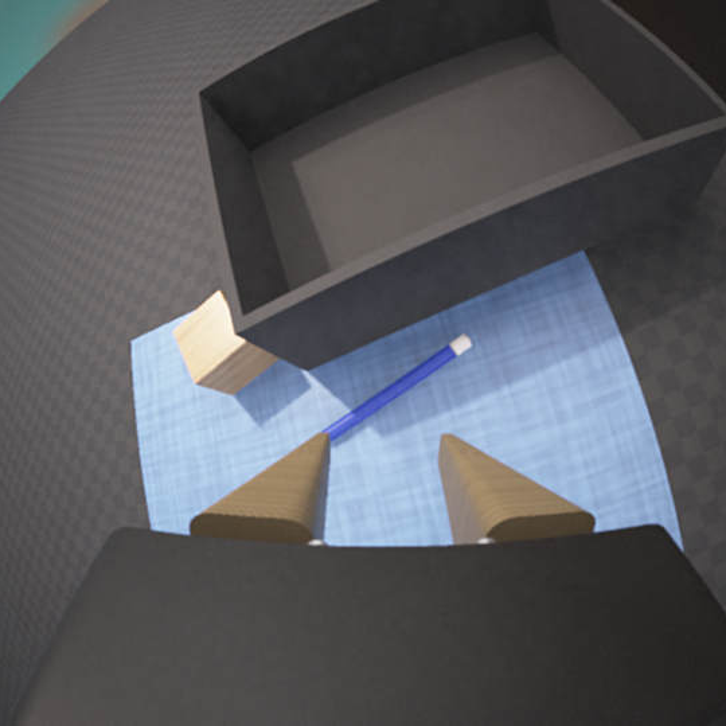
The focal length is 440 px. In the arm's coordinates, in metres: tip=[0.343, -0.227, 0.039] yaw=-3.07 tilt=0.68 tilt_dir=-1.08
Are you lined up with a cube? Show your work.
Cube: pixel (219, 348)
Where the gripper would land if lowered vertically: (426, 454)
Error right in the picture ≈ -0.107 m
Error up in the picture ≈ 0.055 m
Picture right, in the arm's axes = (cos(yaw), sin(yaw)) = (cos(-3.07), sin(-3.07)) = (-0.997, -0.072)
Picture up, in the arm's axes = (-sin(yaw), cos(yaw)) = (0.072, -0.997)
Move = error right · picture right + error up · picture up = -0.107 · (-0.997, -0.072) + 0.055 · (0.072, -0.997) = (0.111, -0.047) m
Target = tip + move = (0.343, -0.227) + (0.111, -0.047) = (0.454, -0.274) m
Distance to move = √(0.111² + (-0.047)²) = 0.121 m
Lined up (within 0.02 m)? 0.121 ≥ 0.02, so no
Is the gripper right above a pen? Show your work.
Pen: pixel (398, 386)
Where the gripper would land if lowered vertically: (426, 454)
Error right in the picture ≈ -0.013 m
Error up in the picture ≈ 0.036 m
Picture right, in the arm's axes = (cos(yaw), sin(yaw)) = (cos(-3.07), sin(-3.07)) = (-0.997, -0.072)
Picture up, in the arm's axes = (-sin(yaw), cos(yaw)) = (0.072, -0.997)
Move = error right · picture right + error up · picture up = -0.013 · (-0.997, -0.072) + 0.036 · (0.072, -0.997) = (0.016, -0.035) m
Target = tip + move = (0.343, -0.227) + (0.016, -0.035) = (0.359, -0.262) m
Distance to move = √(0.016² + (-0.035)²) = 0.038 m
Lined up (within 0.02 m)? 0.038 ≥ 0.02, so no
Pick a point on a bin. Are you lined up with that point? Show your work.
Bin: pixel (432, 148)
Where the gripper would land if lowered vertically: (426, 454)
Error right in the picture ≈ 0.011 m
Error up in the picture ≈ 0.197 m
Picture right, in the arm's axes = (cos(yaw), sin(yaw)) = (cos(-3.07), sin(-3.07)) = (-0.997, -0.072)
Picture up, in the arm's axes = (-sin(yaw), cos(yaw)) = (0.072, -0.997)
Move = error right · picture right + error up · picture up = 0.011 · (-0.997, -0.072) + 0.197 · (0.072, -0.997) = (0.003, -0.197) m
Target = tip + move = (0.343, -0.227) + (0.003, -0.197) = (0.346, -0.424) m
Distance to move = √(0.003² + (-0.197)²) = 0.197 m
Lined up (within 0.02 m)? 0.197 ≥ 0.02, so no
